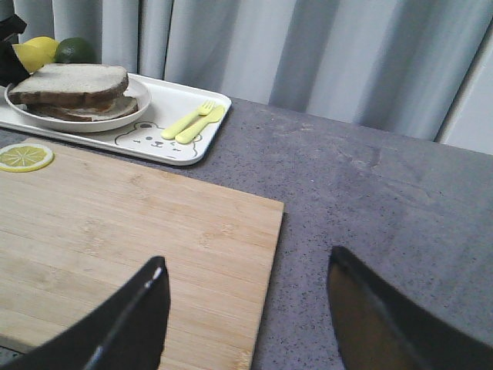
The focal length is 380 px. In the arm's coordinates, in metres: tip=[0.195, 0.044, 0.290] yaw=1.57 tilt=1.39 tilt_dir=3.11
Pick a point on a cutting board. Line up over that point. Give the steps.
Cutting board: at (86, 217)
Going straight down, the gripper lands: below the picture
Gap right in the picture ≈ -0.137 m
Gap up in the picture ≈ 0.210 m
Picture right, in the arm's axes = (cos(yaw), sin(yaw)) = (cos(1.57), sin(1.57)) = (0.001, 1.000)
Picture up, in the arm's axes = (-sin(yaw), cos(yaw)) = (-1.000, 0.001)
Move = gap right × picture right + gap up × picture up = -0.137 × (0.001, 1.000) + 0.210 × (-1.000, 0.001) = (-0.210, -0.137) m
New position = tip + move = (0.195, 0.044) + (-0.210, -0.137) = (-0.015, -0.093) m
Distance to move = √((-0.210)² + (-0.137)²) = 0.251 m
Already lined up (within 0.02 m)? 0.251 ≥ 0.02, so no
